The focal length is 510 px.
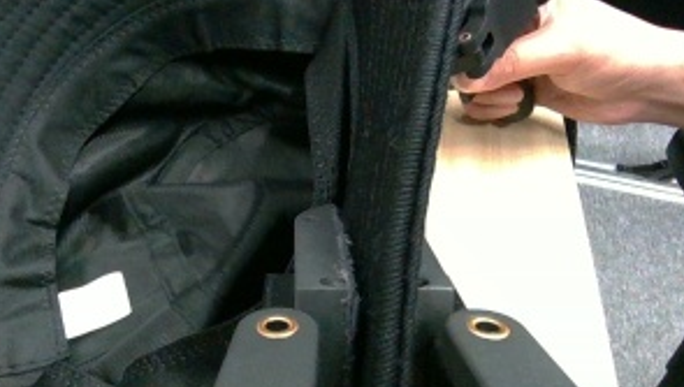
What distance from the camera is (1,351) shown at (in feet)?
0.625

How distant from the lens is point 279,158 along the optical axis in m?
0.256

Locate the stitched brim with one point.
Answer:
[395, 170]

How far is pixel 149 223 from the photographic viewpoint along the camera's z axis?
0.238 meters

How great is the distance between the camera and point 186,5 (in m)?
0.228

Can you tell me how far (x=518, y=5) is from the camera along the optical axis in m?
0.232

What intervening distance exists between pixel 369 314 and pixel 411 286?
0.40 inches

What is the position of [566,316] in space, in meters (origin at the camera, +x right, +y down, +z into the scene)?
(0.104, 0.058, 0.240)

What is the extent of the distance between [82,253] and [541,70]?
0.243 m

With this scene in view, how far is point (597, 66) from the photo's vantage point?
0.268 meters

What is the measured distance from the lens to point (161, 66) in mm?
241

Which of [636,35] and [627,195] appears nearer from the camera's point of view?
[636,35]

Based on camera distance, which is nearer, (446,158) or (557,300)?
(557,300)

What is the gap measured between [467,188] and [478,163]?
0.025 m

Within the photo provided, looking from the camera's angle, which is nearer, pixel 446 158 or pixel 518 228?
pixel 518 228

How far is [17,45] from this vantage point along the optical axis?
0.205 metres

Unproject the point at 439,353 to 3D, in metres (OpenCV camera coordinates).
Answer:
(0.015, 0.024, 0.077)

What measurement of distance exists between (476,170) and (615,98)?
0.279 ft

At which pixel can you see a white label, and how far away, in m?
(93, 304), 0.217 m
